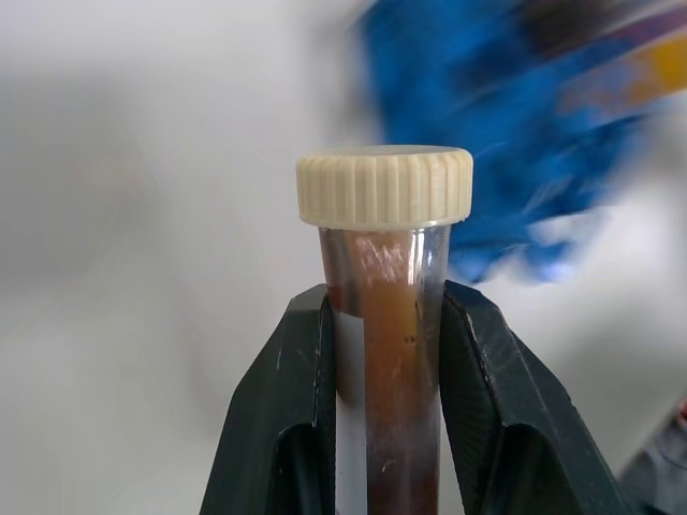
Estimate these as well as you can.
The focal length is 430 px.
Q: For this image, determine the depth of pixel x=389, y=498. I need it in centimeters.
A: ~8.3 centimeters
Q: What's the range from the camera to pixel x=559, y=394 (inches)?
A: ~2.5 inches
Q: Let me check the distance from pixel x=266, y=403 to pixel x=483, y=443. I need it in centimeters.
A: ~3.2 centimeters
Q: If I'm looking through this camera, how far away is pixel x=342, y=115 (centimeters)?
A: ~17.4 centimeters
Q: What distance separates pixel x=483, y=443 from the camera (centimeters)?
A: ~6.2 centimeters
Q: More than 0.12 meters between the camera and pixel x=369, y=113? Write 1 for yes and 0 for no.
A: 1
